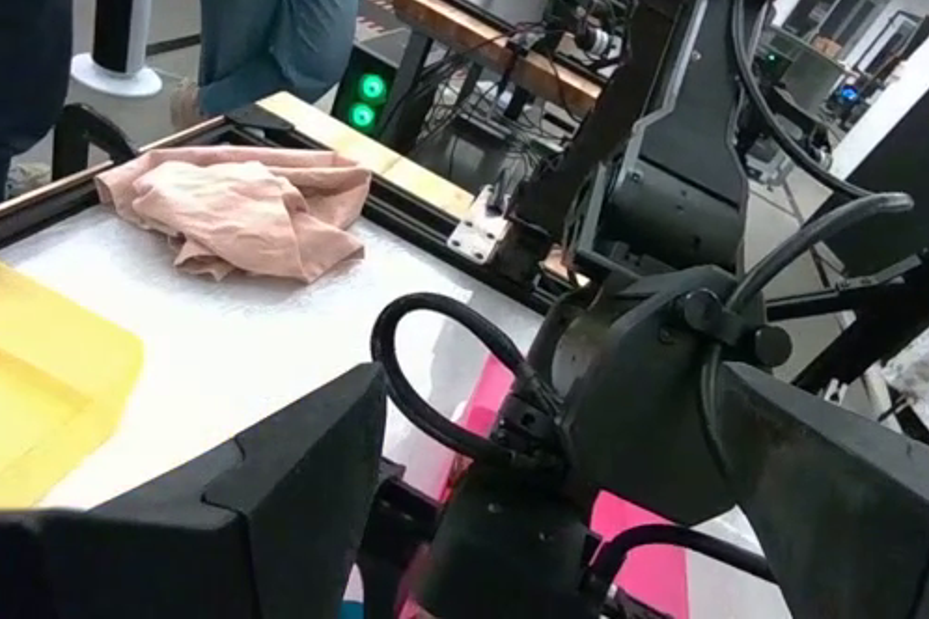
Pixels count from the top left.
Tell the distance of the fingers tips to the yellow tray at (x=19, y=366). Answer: 44.3 centimetres, roughly.
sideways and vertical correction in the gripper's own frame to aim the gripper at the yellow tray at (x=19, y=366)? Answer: Go 33.4 centimetres left and 13.0 centimetres down.
